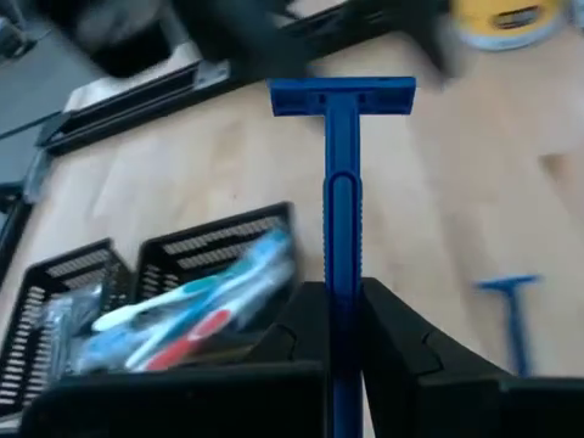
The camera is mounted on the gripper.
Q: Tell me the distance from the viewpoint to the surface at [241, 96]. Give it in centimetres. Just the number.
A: 53.4
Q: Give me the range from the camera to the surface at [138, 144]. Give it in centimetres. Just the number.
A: 56.9
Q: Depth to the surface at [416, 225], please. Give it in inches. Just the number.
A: 13.2
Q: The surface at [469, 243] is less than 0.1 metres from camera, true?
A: no
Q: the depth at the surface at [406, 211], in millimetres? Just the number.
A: 347
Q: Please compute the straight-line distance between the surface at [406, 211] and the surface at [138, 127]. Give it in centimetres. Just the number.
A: 43.2
